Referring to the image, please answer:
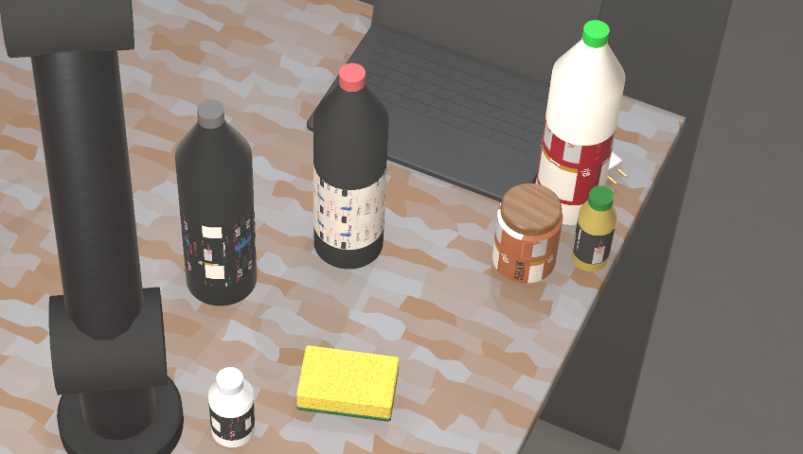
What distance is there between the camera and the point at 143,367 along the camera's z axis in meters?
1.973

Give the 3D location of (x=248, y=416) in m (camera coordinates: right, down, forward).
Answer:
(-0.175, 0.217, 2.102)

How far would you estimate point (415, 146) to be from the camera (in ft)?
7.934

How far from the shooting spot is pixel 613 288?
115.25 inches

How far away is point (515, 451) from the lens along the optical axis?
2146mm

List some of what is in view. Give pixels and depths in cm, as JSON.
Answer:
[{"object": "laptop", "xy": [468, 83], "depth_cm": 249.0}]

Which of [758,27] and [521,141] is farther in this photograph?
[758,27]

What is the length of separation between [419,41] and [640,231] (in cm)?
50.3

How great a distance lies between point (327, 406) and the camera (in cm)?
215.5

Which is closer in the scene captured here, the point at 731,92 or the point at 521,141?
the point at 521,141

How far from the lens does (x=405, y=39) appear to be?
99.97 inches

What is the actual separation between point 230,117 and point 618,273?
29.65 inches

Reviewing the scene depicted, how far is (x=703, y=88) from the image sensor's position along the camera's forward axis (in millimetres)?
2523

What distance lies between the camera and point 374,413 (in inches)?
84.82

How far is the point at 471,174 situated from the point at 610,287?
0.612 meters

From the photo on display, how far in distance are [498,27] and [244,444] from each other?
69.1 cm

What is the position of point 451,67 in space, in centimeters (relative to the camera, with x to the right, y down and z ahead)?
(6.8, -21.7, 250.7)

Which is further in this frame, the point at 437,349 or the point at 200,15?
the point at 200,15
